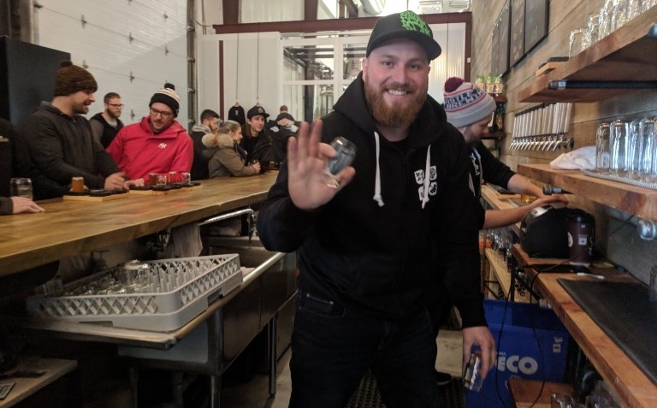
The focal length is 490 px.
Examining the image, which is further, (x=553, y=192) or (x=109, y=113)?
(x=109, y=113)

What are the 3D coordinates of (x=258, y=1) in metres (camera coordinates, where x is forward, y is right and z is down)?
(10.44, -1.49, -4.32)

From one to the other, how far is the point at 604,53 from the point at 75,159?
10.2 feet

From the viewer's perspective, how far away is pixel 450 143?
1.54 meters

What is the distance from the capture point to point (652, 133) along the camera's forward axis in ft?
3.94

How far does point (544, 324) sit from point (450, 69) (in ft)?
22.9

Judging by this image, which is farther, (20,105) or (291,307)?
(20,105)

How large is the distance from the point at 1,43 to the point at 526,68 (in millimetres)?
4252

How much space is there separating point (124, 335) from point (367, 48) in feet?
3.57

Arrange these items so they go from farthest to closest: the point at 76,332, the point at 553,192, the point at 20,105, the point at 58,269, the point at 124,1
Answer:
the point at 124,1 > the point at 20,105 > the point at 553,192 > the point at 58,269 > the point at 76,332

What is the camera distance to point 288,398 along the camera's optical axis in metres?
2.67

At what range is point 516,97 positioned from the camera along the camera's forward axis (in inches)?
150

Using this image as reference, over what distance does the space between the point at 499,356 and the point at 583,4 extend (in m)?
1.61

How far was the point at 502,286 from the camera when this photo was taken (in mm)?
2775

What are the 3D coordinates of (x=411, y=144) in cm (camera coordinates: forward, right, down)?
(143, 24, -17)

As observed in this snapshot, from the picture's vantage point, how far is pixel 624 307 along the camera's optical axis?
4.48 feet

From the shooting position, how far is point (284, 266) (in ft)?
8.68

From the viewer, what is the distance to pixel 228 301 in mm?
1790

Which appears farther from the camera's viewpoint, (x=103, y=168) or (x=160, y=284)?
(x=103, y=168)

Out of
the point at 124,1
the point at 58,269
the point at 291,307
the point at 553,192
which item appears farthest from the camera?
the point at 124,1

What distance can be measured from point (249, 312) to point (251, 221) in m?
0.82

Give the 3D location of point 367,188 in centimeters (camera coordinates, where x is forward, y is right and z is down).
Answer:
(136, 11, -4)

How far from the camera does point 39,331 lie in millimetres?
1417
